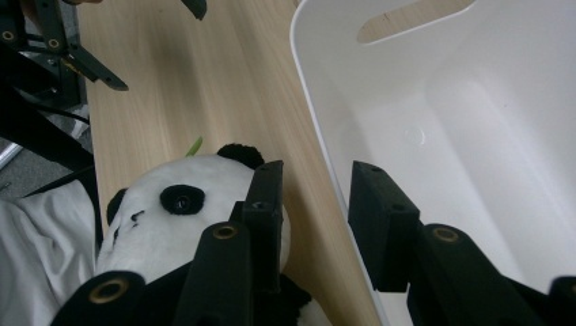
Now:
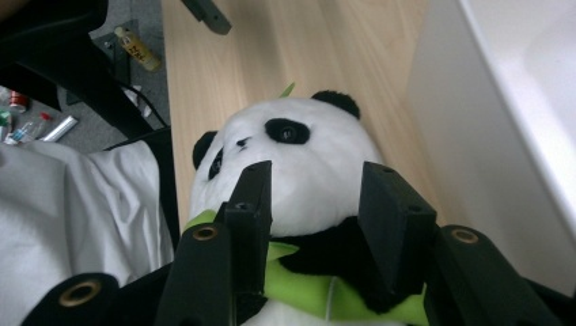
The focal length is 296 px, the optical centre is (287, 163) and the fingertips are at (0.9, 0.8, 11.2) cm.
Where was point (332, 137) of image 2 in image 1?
[225, 203]
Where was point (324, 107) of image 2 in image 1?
[223, 168]
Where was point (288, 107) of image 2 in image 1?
[187, 172]
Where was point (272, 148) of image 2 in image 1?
[163, 223]
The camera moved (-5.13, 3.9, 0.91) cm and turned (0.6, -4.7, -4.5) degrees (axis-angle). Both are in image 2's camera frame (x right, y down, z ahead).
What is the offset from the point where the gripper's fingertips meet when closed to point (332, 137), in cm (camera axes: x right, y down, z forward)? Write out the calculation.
Same point in image 1: (225, 203)
Lens distortion: small
Corrected for the turn = (225, 203) rotated by (-0.6, 4.7, 4.5) degrees = (247, 202)
Disparity in x = 247 - 332 = -85 px
Pixels from centre = 247 - 287 = -40 px
Depth = (focal length * move right - pixels from centre * move ahead) / disparity = (296 * (-5.13) - (-40) * 0.91) / (-85) = (-1518.48 - (-36.4)) / (-85) = -1482.08 / (-85) = 17.4 cm
Right of the camera = (x - centre x) * depth / focal length = (332 - 287) * 17.4 / 296 = 2.6 cm
Down from the camera = (y - centre y) * depth / focal length = (137 - 163) * 17.4 / 296 = -1.5 cm
From the fingertips = (right, down, depth) - fingertips = (2.6, -1.5, 17.4) - (0.9, 0.8, 11.2) = (1.7, -2.3, 6.2) cm
Between the fingers? no
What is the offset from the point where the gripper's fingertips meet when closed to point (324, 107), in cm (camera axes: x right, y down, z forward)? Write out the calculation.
Same point in image 1: (223, 168)
Lens distortion: small
Corrected for the turn = (223, 168) rotated by (-0.6, 4.7, 4.5) degrees = (248, 167)
Disparity in x = 248 - 324 = -76 px
Pixels from centre = 248 - 287 = -39 px
Depth = (focal length * move right - pixels from centre * move ahead) / disparity = (296 * (-5.13) - (-39) * 0.91) / (-76) = (-1518.48 - (-35.49)) / (-76) = -1482.99 / (-76) = 19.5 cm
Right of the camera = (x - centre x) * depth / focal length = (324 - 287) * 19.5 / 296 = 2.4 cm
Down from the camera = (y - centre y) * depth / focal length = (107 - 163) * 19.5 / 296 = -3.7 cm
From the fingertips = (right, down, depth) - fingertips = (2.4, -3.7, 19.5) - (0.9, 0.8, 11.2) = (1.5, -4.5, 8.3) cm
Between the fingers? no
